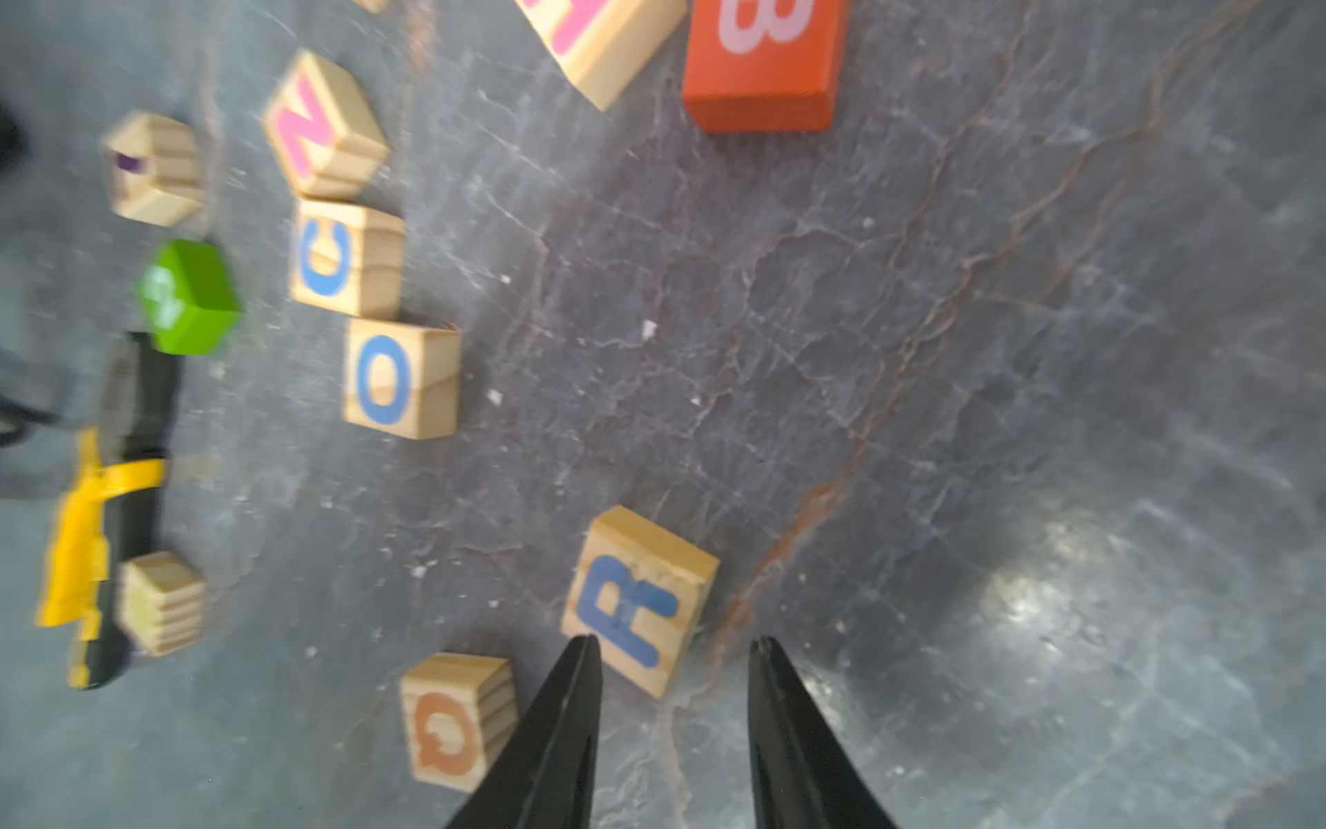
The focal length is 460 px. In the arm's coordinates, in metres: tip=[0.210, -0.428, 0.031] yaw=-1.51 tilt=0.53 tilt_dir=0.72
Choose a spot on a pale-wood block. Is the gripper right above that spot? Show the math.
Pale-wood block: at (402, 360)
Going straight down, the gripper lands at: (684, 639)
Error right in the image ≈ -0.084 m
Error up in the image ≈ 0.059 m
Image right, in the arm's axes = (cos(yaw), sin(yaw)) = (cos(-1.51), sin(-1.51)) = (0.061, -0.998)
Image up, in the arm's axes = (-sin(yaw), cos(yaw)) = (0.998, 0.061)
Move = error right × image right + error up × image up = -0.084 × (0.061, -0.998) + 0.059 × (0.998, 0.061) = (0.054, 0.087) m
Goal = tip + move = (0.210, -0.428) + (0.054, 0.087) = (0.264, -0.341) m
Distance to move = √(0.054² + 0.087²) = 0.102 m
Lined up (within 0.02 m)? 0.102 ≥ 0.02, so no
